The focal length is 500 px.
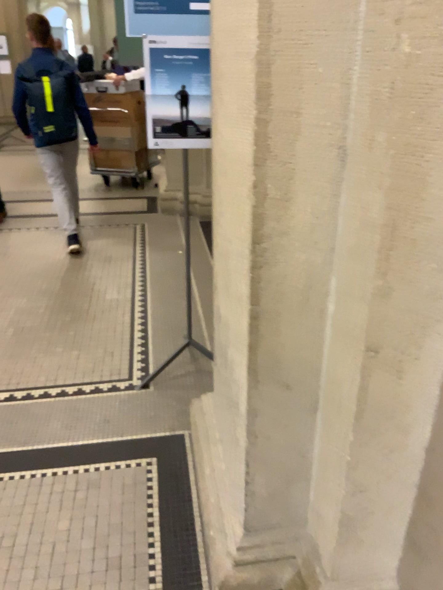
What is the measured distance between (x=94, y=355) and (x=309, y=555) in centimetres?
168

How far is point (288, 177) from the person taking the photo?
0.94 meters

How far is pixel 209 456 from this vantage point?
1677mm

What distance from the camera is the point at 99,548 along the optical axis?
1617 mm

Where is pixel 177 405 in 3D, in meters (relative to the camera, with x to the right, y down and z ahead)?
(-0.21, 0.52, 2.29)

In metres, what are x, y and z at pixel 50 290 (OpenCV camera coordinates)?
(-1.18, -0.02, 3.41)

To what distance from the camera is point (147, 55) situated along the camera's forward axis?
193 centimetres

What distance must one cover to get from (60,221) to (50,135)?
2.42ft

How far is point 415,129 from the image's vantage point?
77 cm

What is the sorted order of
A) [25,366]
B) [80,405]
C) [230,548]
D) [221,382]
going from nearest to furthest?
[230,548]
[221,382]
[80,405]
[25,366]

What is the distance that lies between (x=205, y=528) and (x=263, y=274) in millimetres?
947

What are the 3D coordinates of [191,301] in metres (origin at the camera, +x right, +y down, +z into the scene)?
(-0.15, 0.04, 2.34)

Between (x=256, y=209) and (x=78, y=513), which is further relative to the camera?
(x=78, y=513)

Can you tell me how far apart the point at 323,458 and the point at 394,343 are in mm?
406

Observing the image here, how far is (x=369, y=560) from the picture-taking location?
3.95ft

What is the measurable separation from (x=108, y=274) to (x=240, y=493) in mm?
2583

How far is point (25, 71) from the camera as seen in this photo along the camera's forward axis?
3672 millimetres

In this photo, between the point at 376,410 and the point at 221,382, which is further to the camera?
the point at 221,382

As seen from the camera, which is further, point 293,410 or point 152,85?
point 152,85

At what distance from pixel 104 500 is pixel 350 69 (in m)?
1.61

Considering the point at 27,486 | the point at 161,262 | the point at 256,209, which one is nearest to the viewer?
the point at 256,209

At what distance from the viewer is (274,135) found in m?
0.91

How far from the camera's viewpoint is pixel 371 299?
893mm
